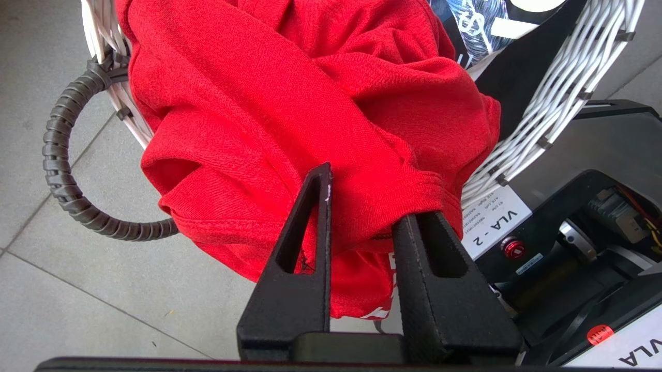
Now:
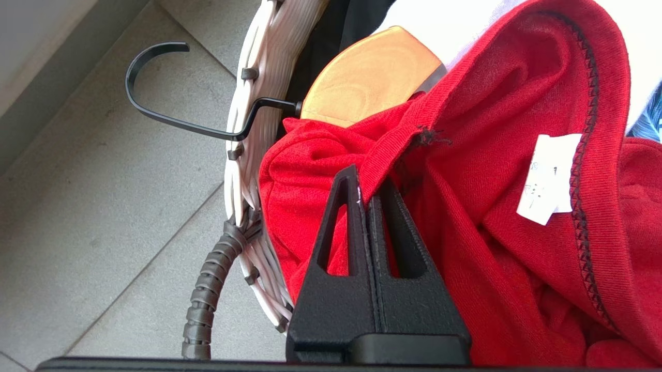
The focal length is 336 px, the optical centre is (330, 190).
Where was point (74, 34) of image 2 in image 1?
out of view
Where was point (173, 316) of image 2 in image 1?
[119, 197]
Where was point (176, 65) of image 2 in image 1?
out of view
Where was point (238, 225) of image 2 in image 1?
[100, 63]
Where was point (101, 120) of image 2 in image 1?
out of view
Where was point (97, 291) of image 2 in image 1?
[40, 171]
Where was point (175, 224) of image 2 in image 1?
[108, 108]
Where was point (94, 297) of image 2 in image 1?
[38, 177]
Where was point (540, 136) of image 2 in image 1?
out of view
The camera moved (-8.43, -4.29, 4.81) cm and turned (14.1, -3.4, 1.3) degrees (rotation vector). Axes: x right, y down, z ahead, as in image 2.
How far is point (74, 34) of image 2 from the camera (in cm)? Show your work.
In image 1: out of view, so can't triangulate
Depth by eye ~ 40.1 cm
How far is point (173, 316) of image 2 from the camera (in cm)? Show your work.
In image 1: (119, 197)
Lens distortion: small
With the camera's turn undone = (119, 197) rotated by (-14.1, 3.4, -1.3) degrees = (140, 285)
Shift in x = 140 - 173 = -33 px
Pixels from centre = 140 - 330 = -190 px
Depth = (focal length * move right - pixels from centre * move ahead) / shift = (336 * (-8.43) - (-190) * 4.81) / (-33) = (-2832.48 - (-913.9)) / (-33) = -1918.58 / (-33) = 58.1 cm
